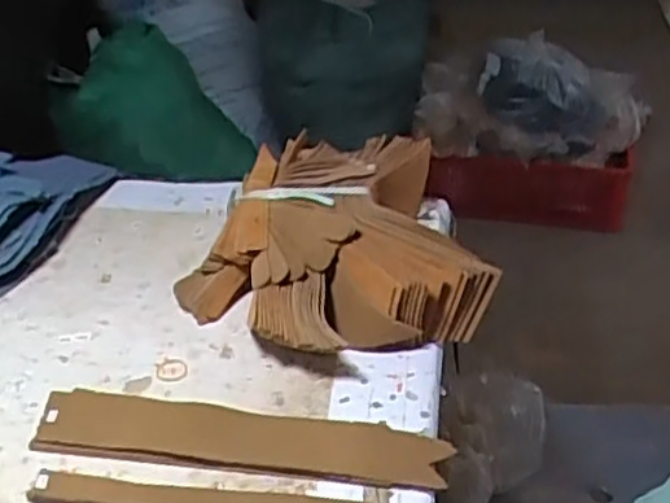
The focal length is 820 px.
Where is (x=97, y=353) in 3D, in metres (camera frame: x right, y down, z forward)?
(-0.161, 0.069, 0.558)

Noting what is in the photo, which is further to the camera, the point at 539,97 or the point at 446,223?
the point at 539,97

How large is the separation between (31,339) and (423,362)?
10.61 inches

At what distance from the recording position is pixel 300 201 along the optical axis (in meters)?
0.60

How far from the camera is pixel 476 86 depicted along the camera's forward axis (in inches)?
85.77

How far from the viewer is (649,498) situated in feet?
1.35

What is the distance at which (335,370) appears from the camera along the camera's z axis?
54.0cm

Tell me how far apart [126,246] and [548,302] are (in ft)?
4.64

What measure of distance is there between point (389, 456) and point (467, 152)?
1684 mm

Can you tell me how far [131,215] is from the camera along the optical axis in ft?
2.29

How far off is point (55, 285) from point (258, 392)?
0.656ft

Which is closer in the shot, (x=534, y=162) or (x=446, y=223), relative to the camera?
(x=446, y=223)

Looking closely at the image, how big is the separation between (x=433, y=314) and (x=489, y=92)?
58.82 inches

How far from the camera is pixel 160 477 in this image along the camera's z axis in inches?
18.68

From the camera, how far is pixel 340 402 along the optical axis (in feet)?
1.67

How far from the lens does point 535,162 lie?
2007 mm

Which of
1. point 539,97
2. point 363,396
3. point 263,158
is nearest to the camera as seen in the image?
point 363,396

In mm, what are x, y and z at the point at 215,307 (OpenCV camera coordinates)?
(-87, 41, 597)

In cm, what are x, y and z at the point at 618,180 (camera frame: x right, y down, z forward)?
(71.4, -17.8, 206.4)

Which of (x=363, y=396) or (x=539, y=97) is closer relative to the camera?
(x=363, y=396)

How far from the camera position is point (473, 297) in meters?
0.55

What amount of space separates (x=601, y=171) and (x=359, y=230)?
161.8 centimetres

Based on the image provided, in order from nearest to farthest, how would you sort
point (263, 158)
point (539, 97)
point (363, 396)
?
point (363, 396), point (263, 158), point (539, 97)
